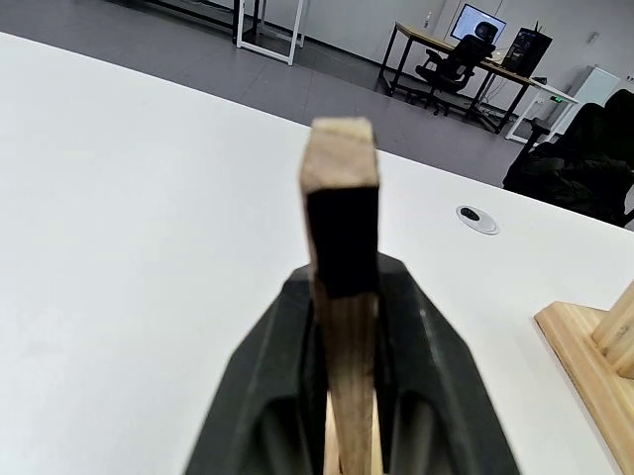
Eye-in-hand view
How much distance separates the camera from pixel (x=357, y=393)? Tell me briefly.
Depth: 78 millimetres.
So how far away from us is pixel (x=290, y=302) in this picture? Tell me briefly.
Looks like 70 millimetres.
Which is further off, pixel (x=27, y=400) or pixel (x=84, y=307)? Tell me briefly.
Pixel (x=84, y=307) is more distant.
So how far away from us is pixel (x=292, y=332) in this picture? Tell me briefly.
Roughly 63 millimetres from the viewpoint.
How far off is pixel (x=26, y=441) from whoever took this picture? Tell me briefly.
Pixel (x=26, y=441) sits about 139 millimetres away.
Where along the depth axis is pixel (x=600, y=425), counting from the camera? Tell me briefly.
About 229 millimetres.
